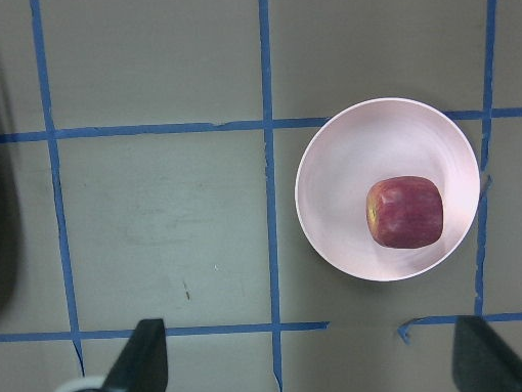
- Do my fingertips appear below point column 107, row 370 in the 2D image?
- No.
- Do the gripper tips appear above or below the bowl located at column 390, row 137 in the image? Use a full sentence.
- The gripper tips appear below the bowl located at column 390, row 137 in the image.
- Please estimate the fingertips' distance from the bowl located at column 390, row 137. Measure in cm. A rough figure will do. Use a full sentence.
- The separation between the fingertips and the bowl located at column 390, row 137 measures 40 cm.
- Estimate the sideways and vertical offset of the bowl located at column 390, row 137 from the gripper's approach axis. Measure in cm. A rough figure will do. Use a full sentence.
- To line the gripper up with the bowl located at column 390, row 137 in its own frame, it should move 11 cm to the right and 4 cm up.
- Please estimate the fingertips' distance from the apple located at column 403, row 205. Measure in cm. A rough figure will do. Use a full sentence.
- The separation between the fingertips and the apple located at column 403, row 205 measures 33 cm.
